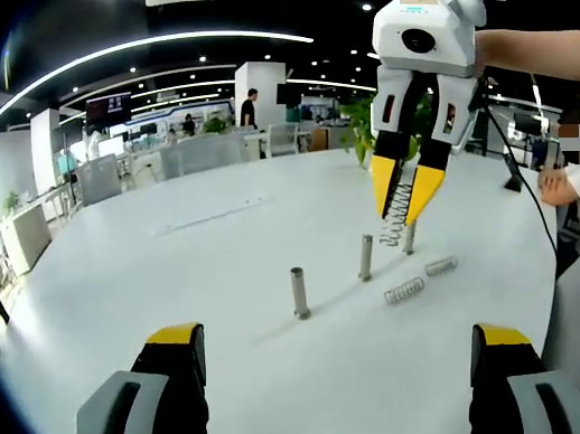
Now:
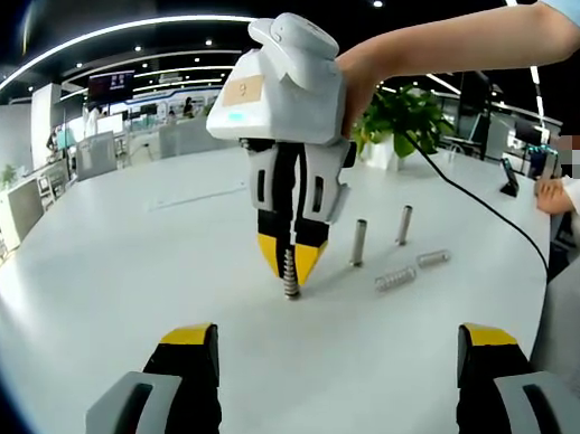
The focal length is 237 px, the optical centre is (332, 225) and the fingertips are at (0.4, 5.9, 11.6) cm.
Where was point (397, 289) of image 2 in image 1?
[406, 300]
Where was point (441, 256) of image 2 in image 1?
[449, 263]
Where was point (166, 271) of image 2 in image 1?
[178, 296]
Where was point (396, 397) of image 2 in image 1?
[408, 407]
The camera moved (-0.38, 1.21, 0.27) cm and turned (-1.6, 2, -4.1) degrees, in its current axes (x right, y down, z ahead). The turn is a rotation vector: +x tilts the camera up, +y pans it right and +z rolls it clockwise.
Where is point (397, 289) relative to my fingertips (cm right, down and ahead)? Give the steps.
Match in image 1: (406, 300)
Lens distortion: small
Without the rotation = (406, 300) rotated by (1.6, -2, 4.1) degrees = (391, 297)
Parallax in y = 297 - 289 = 8 px, too small to triangulate
Depth ≈ 25.1 cm
Right of the camera ≈ 7.3 cm
Down from the camera ≈ 7.1 cm
From the fingertips = (right, down, depth) - fingertips = (7.3, 7.1, 25.1) - (0.4, 5.9, 11.6) = (6.9, 1.2, 13.5) cm
Between the fingers? no
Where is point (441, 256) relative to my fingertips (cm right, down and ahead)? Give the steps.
Match in image 1: (449, 263)
Lens distortion: too large to triangulate
Depth ≈ 29.6 cm
Right of the camera ≈ 14.9 cm
Down from the camera ≈ 4.2 cm
From the fingertips = (right, down, depth) - fingertips = (14.9, 4.2, 29.6) - (0.4, 5.9, 11.6) = (14.5, -1.7, 18.0) cm
Between the fingers? no
